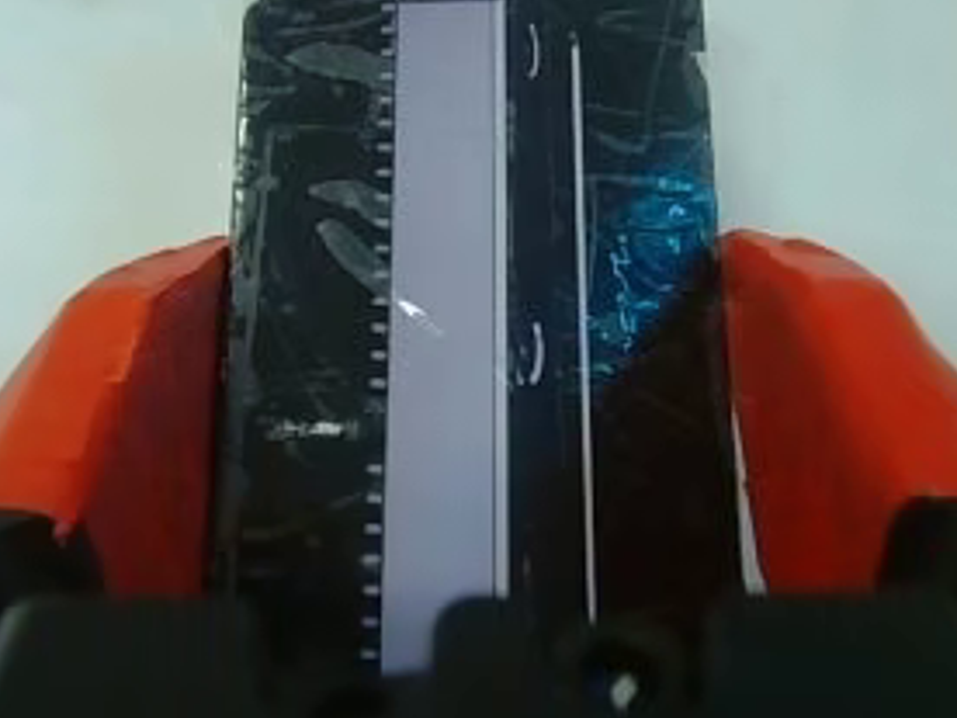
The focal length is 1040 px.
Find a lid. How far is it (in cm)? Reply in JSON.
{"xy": [462, 50], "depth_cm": 12.3}
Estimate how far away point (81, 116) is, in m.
0.14
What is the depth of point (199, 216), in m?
0.14
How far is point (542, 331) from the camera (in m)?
0.11
